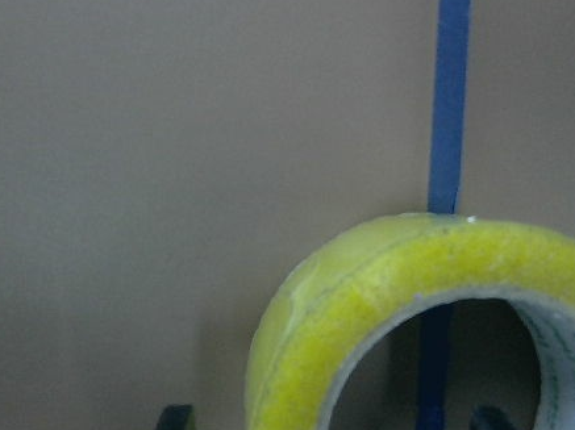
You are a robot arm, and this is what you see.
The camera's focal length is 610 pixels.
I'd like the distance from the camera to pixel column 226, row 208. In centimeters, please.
18.2 centimeters, roughly.

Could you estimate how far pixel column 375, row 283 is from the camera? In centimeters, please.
Roughly 13.7 centimeters.

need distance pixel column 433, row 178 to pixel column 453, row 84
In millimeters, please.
Approximately 29 millimeters.

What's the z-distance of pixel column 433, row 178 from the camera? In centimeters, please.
About 18.6 centimeters from the camera.

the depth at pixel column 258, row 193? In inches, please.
Maybe 7.2 inches.

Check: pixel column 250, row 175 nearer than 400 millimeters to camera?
yes

